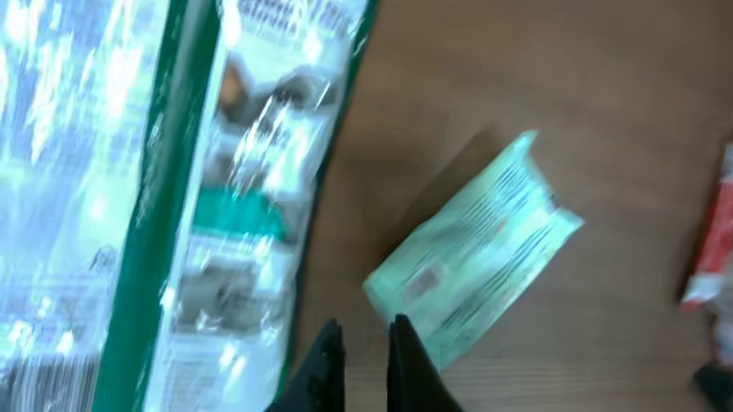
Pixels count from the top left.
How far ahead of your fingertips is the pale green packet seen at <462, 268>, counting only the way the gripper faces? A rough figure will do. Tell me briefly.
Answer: Still 10 centimeters.
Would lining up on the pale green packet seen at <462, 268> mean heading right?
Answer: yes
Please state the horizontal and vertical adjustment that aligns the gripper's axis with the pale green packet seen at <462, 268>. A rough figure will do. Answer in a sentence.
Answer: Move 5 centimeters to the right and 5 centimeters down.
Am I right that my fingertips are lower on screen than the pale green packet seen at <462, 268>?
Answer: Yes.
